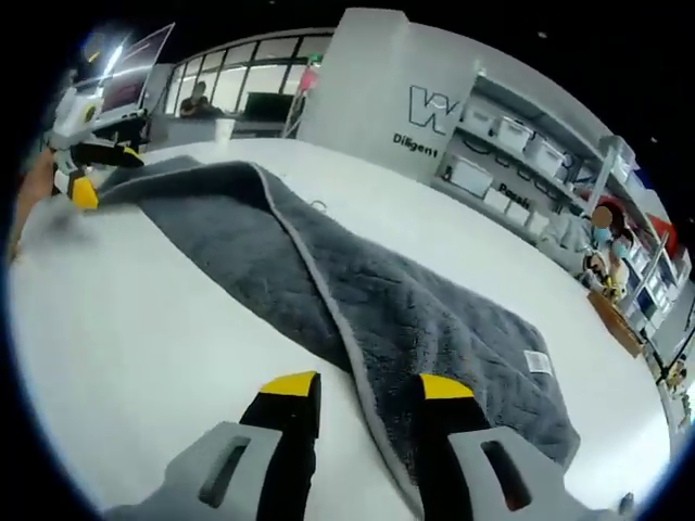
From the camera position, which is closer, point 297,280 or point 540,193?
point 297,280

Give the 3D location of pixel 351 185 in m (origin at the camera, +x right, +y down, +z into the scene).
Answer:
(-0.020, -0.192, 0.490)

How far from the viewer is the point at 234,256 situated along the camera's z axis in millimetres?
173

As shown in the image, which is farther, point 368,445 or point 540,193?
point 540,193

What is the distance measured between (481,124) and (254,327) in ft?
7.31

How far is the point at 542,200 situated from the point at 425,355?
281.0 cm

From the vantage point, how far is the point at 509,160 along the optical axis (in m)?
1.87

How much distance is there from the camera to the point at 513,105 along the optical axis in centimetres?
142.9

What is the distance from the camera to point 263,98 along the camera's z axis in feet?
8.36

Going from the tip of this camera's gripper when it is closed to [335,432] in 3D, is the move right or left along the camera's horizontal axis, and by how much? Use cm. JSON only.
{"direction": "left", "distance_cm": 2.5}

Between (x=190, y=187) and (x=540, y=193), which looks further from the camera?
(x=540, y=193)

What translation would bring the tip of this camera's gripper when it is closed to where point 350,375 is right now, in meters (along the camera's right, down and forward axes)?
(-0.018, 0.010, 0.006)

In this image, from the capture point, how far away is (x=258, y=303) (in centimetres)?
14.8

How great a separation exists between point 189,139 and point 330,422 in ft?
8.47

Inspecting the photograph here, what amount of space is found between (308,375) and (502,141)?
209.2 cm

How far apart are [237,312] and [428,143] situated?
2.59 meters

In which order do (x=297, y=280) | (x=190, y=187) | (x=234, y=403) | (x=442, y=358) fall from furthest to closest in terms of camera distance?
(x=190, y=187) → (x=297, y=280) → (x=442, y=358) → (x=234, y=403)

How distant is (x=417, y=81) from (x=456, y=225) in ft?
7.80

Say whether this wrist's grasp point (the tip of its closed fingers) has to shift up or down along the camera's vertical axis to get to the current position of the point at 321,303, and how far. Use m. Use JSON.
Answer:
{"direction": "up", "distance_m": 0.032}

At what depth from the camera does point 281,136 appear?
230.9 centimetres

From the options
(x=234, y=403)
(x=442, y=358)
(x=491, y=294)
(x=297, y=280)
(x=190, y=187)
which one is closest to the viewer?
(x=234, y=403)

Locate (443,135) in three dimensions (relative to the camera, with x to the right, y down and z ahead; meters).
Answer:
(0.896, -1.461, 2.047)

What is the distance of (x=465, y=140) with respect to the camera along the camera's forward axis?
1.98m

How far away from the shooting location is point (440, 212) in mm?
561

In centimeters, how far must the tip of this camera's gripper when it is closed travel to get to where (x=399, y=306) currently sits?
4.3

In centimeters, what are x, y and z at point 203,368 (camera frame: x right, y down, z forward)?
(-8.9, 5.6, 10.0)

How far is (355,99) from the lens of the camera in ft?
6.80
